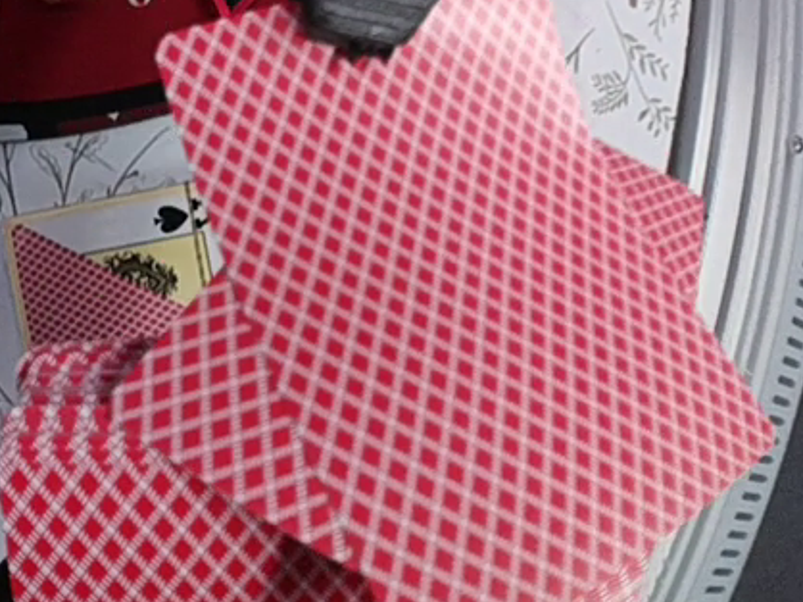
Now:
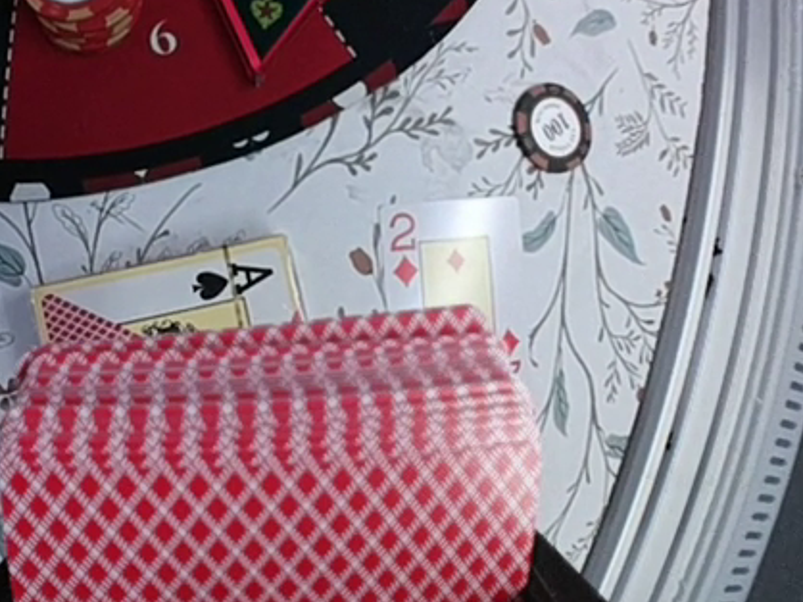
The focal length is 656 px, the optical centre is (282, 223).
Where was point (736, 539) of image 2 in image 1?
[725, 522]
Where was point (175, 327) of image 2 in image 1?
[136, 259]
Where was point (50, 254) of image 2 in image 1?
[26, 191]
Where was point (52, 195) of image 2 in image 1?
[30, 136]
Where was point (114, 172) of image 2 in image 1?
[87, 114]
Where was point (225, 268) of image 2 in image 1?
[186, 203]
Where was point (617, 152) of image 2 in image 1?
[594, 110]
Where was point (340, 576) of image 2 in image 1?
moved
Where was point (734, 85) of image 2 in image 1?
[720, 50]
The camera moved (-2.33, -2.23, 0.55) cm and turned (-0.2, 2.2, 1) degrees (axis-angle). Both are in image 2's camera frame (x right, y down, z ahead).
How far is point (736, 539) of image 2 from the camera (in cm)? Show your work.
Same point in image 1: (725, 522)
Lens distortion: too large to triangulate
Depth by eye ~ 27.5 cm
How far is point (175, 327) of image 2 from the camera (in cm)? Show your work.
Same point in image 1: (136, 259)
Lens distortion: small
With the camera's turn undone = (136, 259) rotated by (0.2, -2.2, -1) degrees = (110, 260)
Parallax in y = 260 - 327 = -67 px
Pixels from centre = 260 - 223 = 37 px
Depth = (focal length * move down - pixels from centre * move ahead) / parallax = (656 * (-2.23) - 37 * 0.55) / (-67) = (-1462.88 - 20.35) / (-67) = -1483.23 / (-67) = 22.1 cm
